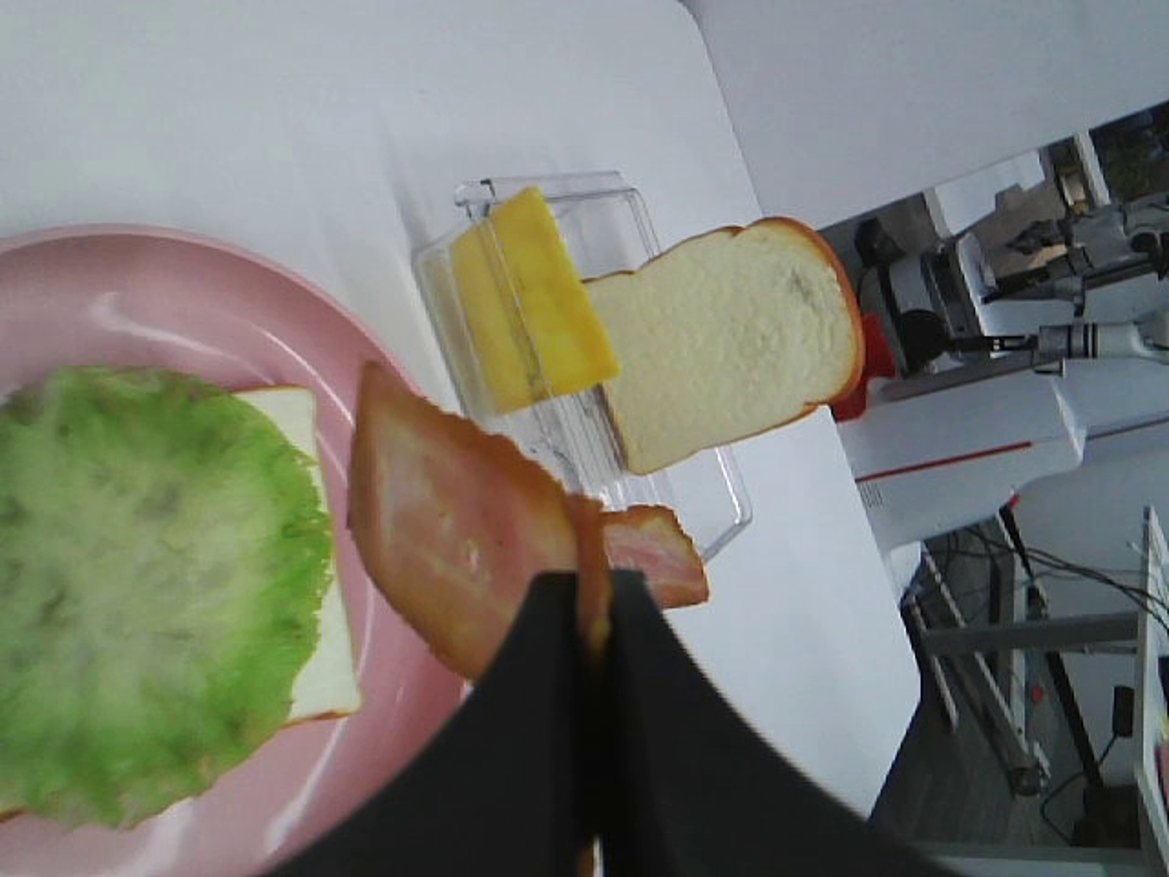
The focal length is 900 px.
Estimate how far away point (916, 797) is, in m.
2.563
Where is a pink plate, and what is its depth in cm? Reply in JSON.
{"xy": [119, 296], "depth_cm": 27.3}
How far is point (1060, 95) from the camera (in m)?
0.661
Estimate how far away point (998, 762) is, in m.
3.166
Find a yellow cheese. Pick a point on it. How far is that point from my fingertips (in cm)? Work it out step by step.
Where the fingertips would meet: pixel (580, 635), depth ≈ 12.1 cm
Yellow cheese: pixel (537, 333), depth ≈ 35.9 cm
Ahead = object depth - fingertip depth = 35.9 - 12.1 = 23.8 cm
Right of the fingertips ≈ -1.7 cm
Down from the fingertips ≈ -5.8 cm
Total distance = √(ahead² + right² + down²) = √(23.8² + (-1.7)² + (-5.8)²) = 24.6 cm
